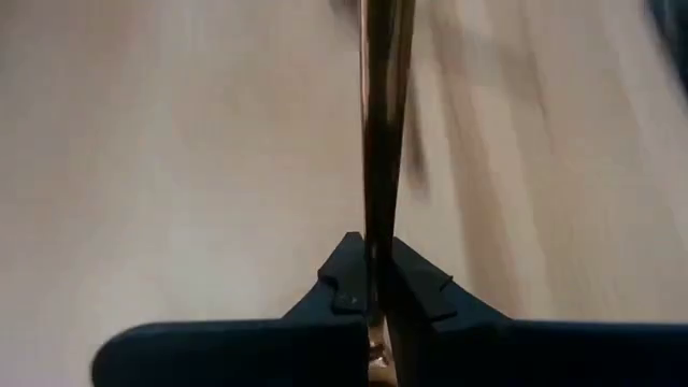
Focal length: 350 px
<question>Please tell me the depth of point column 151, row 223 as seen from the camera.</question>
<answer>approx. 172 mm</answer>
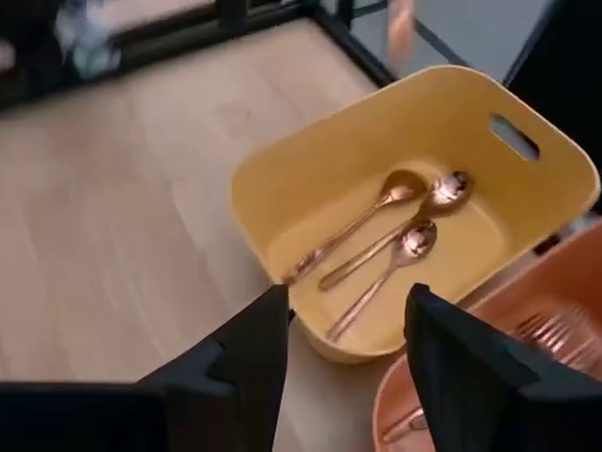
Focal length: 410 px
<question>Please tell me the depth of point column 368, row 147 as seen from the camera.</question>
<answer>approx. 425 mm</answer>
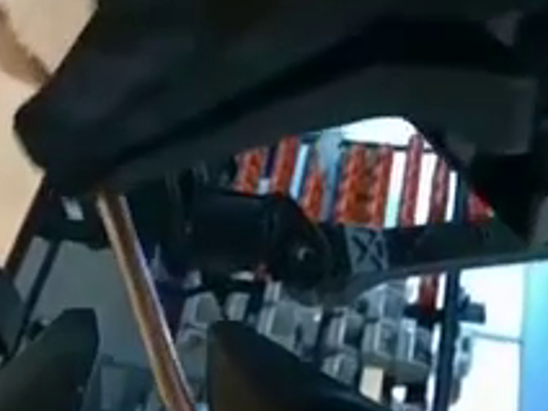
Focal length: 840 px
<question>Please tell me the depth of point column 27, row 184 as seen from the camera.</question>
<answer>approx. 430 mm</answer>
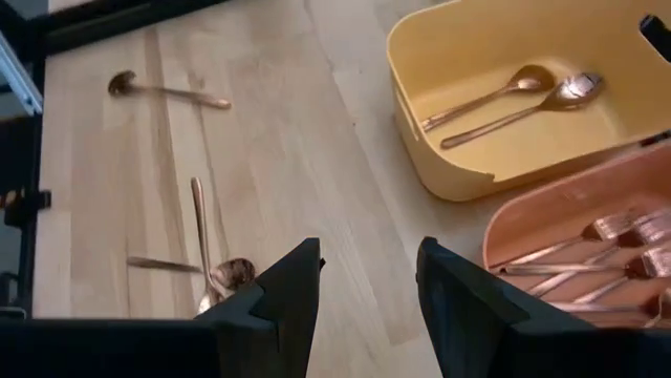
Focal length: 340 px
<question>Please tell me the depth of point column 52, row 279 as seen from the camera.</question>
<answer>approx. 395 mm</answer>
